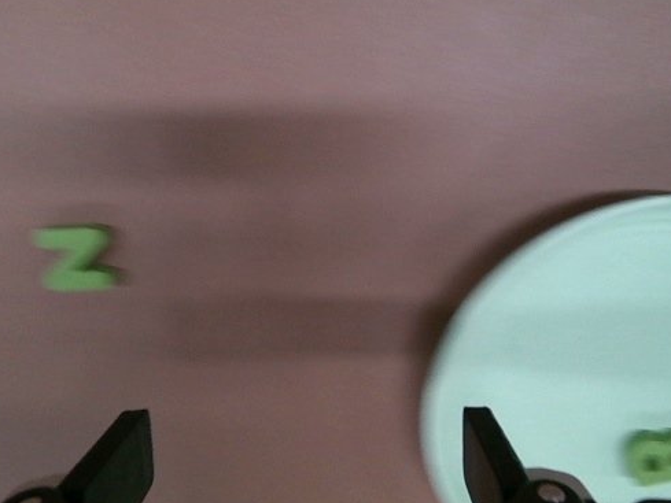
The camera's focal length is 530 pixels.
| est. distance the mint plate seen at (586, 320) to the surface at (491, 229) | 6cm |
